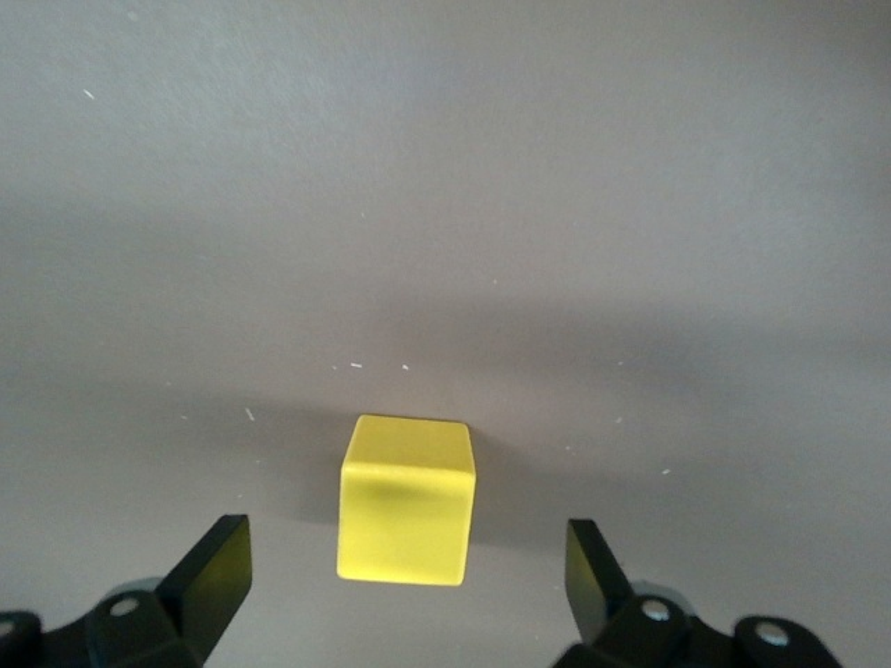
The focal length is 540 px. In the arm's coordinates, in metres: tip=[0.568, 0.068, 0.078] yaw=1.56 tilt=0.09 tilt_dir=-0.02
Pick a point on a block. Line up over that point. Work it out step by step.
Block: pixel (405, 501)
Spot straight below the gripper: (419, 475)
Gap right in the image: about -0.006 m
Gap up in the image: about -0.009 m
Image right, in the arm's axes = (cos(yaw), sin(yaw)) = (cos(1.56), sin(1.56)) = (0.011, 1.000)
Image up, in the arm's axes = (-sin(yaw), cos(yaw)) = (-1.000, 0.011)
Move = gap right * image right + gap up * image up = -0.006 * (0.011, 1.000) + (-0.009) * (-1.000, 0.011) = (0.009, -0.006) m
New position = tip + move = (0.568, 0.068) + (0.009, -0.006) = (0.577, 0.062) m
Length of the move = sqrt(0.009^2 + (-0.006)^2) = 0.011 m
Lined up to begin with (within 0.02 m)? 0.011 < 0.02, so yes
